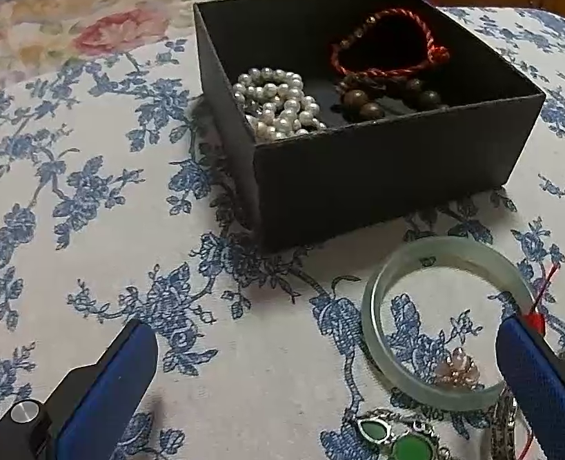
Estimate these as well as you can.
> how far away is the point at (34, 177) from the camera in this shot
approx. 19.7 centimeters
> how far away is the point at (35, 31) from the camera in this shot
approx. 92.1 centimeters
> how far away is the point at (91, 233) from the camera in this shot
approx. 17.5 centimeters
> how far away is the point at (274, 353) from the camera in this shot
approx. 14.3 centimeters
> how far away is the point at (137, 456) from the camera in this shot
approx. 11.8 centimeters
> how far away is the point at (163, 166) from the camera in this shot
approx. 20.1 centimeters
